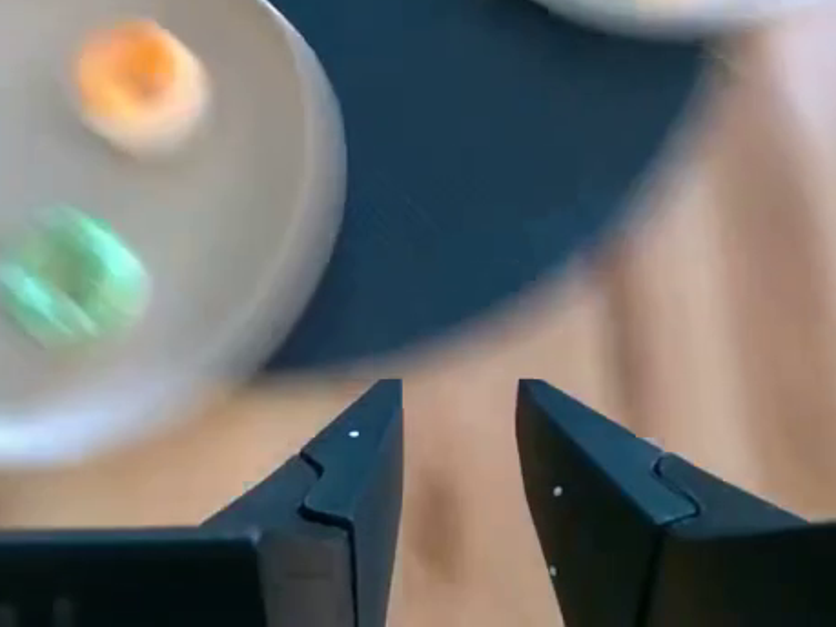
From the wrist cam's point of view, where is the small white plate at column 671, row 17 relative to the gripper's aim, horizontally and vertically? Give it in centimetres. -> right: 8.9 centimetres and up: 7.9 centimetres
What lateral correction lines the TCP up with the orange-iced donut at column 141, row 79? Give it in centimetres. -> left: 10.9 centimetres
To aim straight at the orange-iced donut at column 141, row 79, how far up or down in the tool frame should the gripper travel? Give it in centimetres. -> up: 5.6 centimetres
